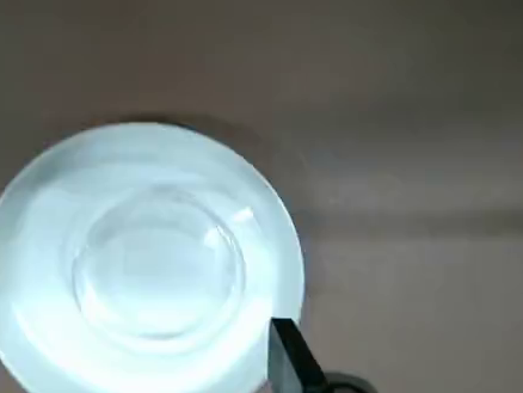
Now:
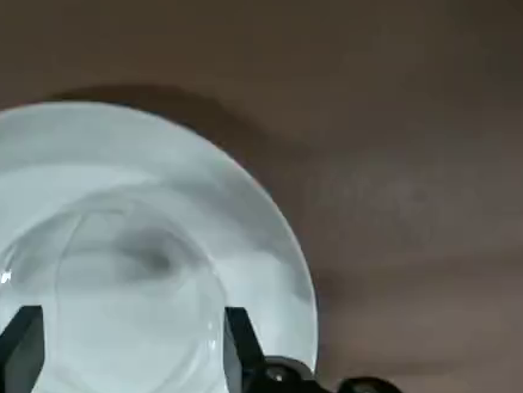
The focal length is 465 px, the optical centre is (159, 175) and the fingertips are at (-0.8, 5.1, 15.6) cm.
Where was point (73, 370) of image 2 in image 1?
[128, 309]
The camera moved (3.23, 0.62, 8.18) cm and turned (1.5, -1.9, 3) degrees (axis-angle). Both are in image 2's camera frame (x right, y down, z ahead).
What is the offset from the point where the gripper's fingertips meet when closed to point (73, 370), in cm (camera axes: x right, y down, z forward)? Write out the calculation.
Same point in image 1: (128, 309)
Lens distortion: small
Corrected for the turn = (128, 309) rotated by (-1.5, 1.9, -3) degrees = (151, 323)
Parallax in x = 151 - 73 = 78 px
Pixels from centre = 151 - 159 = -8 px
Depth = (focal length · move right - pixels from centre · move ahead) / parallax = (465 · 3.23 - (-8) · 8.18) / 78 = (1501.95 - (-65.44)) / 78 = 1567.39 / 78 = 20.1 cm
Right of the camera = (x - centre x) · depth / focal length = (73 - 159) · 20.1 / 465 = -3.7 cm
Down from the camera = (y - centre y) · depth / focal length = (370 - 175) · 20.1 / 465 = 8.4 cm
Offset = (right, down, depth) - fingertips = (-3.7, 8.4, 20.1) - (-0.8, 5.1, 15.6) = (-2.9, 3.3, 4.5) cm
Between the fingers? no
